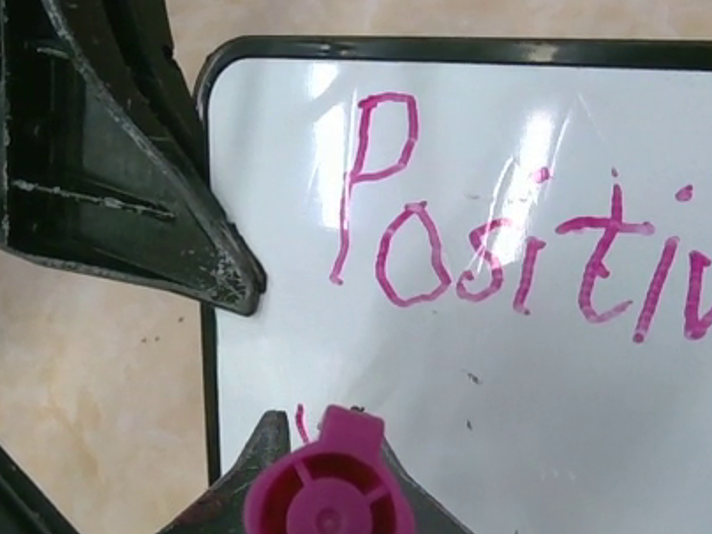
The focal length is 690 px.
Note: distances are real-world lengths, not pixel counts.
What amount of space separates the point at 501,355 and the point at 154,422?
213 millimetres

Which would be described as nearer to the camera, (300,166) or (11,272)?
(300,166)

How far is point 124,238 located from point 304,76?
0.076 meters

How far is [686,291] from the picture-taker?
14.9 centimetres

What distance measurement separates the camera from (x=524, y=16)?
1.139 ft

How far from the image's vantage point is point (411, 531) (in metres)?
0.078

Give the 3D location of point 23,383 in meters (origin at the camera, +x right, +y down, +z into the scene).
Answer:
(-0.182, 0.064, 0.370)

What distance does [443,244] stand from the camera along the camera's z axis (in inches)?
6.90

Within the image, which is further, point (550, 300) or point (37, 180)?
point (37, 180)

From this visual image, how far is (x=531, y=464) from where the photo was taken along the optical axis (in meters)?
0.174

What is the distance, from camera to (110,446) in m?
0.332

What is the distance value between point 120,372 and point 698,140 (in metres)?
0.291

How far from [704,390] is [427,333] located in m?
0.067

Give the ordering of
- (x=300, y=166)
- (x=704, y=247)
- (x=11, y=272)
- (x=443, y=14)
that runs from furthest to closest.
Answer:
(x=11, y=272) → (x=443, y=14) → (x=300, y=166) → (x=704, y=247)

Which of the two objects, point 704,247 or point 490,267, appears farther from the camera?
point 490,267

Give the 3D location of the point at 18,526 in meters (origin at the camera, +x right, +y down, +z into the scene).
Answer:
(-0.169, 0.129, 0.329)

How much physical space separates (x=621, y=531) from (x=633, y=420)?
0.030 metres

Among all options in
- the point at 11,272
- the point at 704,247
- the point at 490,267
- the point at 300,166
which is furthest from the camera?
the point at 11,272

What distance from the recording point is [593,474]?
16.7cm

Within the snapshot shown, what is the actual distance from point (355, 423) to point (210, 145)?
0.352ft

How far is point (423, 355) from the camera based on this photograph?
0.604 feet

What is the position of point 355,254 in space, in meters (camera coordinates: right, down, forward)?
(0.000, -0.003, 0.188)

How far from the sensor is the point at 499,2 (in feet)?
1.169
